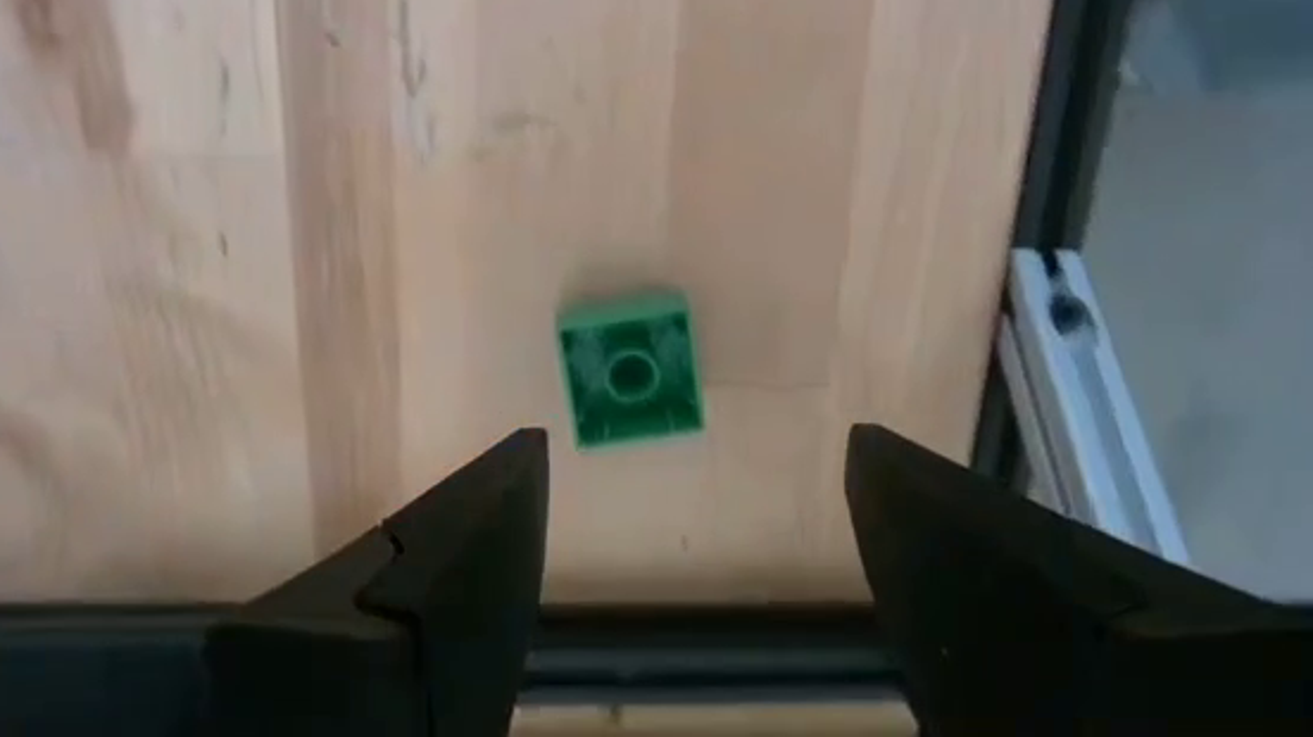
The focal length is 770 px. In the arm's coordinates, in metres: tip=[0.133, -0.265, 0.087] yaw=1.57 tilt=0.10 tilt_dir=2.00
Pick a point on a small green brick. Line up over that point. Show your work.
Small green brick: at (624, 336)
Spot straight below the gripper: (640, 311)
Gap right in the image: about -0.003 m
Gap up in the image: about -0.005 m
Image right, in the arm's axes = (cos(yaw), sin(yaw)) = (cos(1.57), sin(1.57)) = (0.001, 1.000)
Image up, in the arm's axes = (-sin(yaw), cos(yaw)) = (-1.000, 0.001)
Move = gap right * image right + gap up * image up = -0.003 * (0.001, 1.000) + (-0.005) * (-1.000, 0.001) = (0.005, -0.003) m
Target = tip + move = (0.133, -0.265) + (0.005, -0.003) = (0.138, -0.268) m
Distance to move = sqrt(0.005^2 + (-0.003)^2) = 0.006 m
Already lined up (within 0.02 m)? 0.006 < 0.02, so yes
